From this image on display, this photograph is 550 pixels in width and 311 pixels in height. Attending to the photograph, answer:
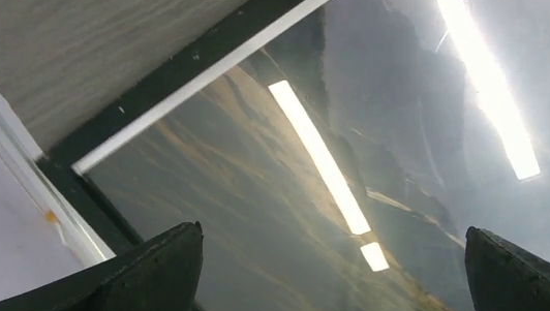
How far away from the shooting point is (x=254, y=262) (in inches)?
15.38

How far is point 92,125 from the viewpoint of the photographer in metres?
0.377

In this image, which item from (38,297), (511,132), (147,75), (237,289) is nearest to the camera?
(38,297)

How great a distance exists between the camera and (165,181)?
1.250 feet

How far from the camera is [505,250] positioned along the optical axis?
0.106 m

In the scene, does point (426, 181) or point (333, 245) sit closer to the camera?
point (426, 181)

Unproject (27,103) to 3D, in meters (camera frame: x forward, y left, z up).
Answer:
(0.385, 0.193, 0.040)

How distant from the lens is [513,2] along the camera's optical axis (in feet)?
0.882

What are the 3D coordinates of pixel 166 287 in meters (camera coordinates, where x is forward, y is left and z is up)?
(0.122, 0.028, -0.035)

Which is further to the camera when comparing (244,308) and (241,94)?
(244,308)

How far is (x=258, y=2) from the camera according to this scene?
313 mm

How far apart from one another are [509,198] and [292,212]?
171 millimetres

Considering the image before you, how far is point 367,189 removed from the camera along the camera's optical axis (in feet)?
1.124

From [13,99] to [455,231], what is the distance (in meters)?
0.366

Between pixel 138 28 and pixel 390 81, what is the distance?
0.184m

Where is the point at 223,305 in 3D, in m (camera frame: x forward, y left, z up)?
(0.415, 0.046, -0.138)

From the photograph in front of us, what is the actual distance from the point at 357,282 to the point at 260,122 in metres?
0.160

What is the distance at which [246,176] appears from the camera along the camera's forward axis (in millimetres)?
363

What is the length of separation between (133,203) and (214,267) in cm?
8.8

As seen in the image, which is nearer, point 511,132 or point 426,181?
point 511,132

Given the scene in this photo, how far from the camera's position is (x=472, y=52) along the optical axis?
0.287 meters

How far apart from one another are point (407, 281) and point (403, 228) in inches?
2.04

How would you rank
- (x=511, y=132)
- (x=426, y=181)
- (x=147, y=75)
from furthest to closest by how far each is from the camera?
(x=147, y=75), (x=426, y=181), (x=511, y=132)
